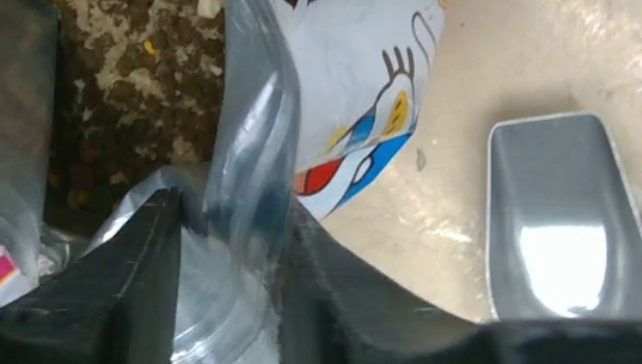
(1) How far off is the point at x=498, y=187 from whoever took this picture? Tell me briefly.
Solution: Relative to the camera, the point at x=498, y=187 sits at a depth of 36.3 cm.
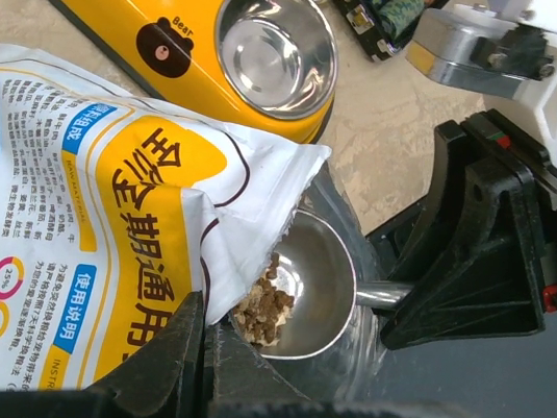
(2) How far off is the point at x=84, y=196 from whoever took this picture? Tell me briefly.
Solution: Relative to the camera, the point at x=84, y=196 sits at a depth of 17.1 cm.
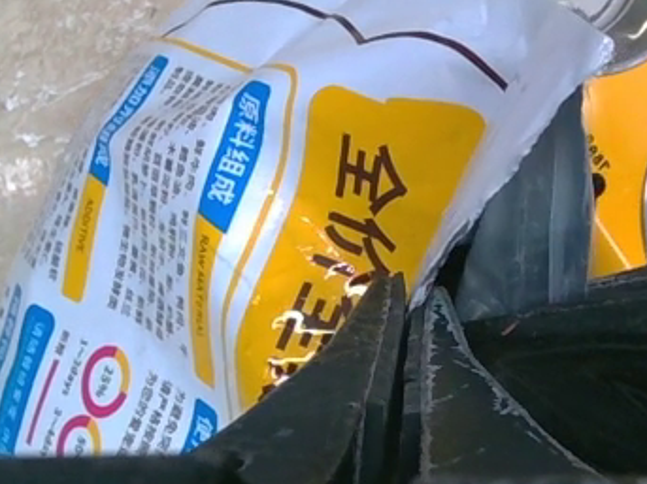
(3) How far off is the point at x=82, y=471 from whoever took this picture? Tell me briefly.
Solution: Relative to the camera, the point at x=82, y=471 sits at a depth of 3.6 cm.
